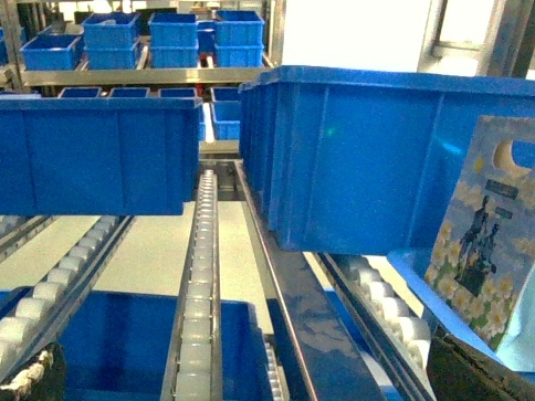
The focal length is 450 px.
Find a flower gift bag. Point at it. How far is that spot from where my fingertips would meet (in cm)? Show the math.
Where the fingertips would meet: pixel (252, 356), depth ≈ 10.0 cm
Flower gift bag: pixel (493, 257), depth ≈ 29.5 cm
Forward = object depth − fingertip depth = 29.5 − 10.0 = 19.5 cm
Right of the fingertips ≈ 17.8 cm
Down from the fingertips ≈ -2.1 cm
Straight-line distance = √(forward² + right² + down²) = √(19.5² + 17.8² + (-2.1)²) = 26.5 cm
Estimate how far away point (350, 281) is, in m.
0.43
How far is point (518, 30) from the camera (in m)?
0.83
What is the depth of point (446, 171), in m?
0.41
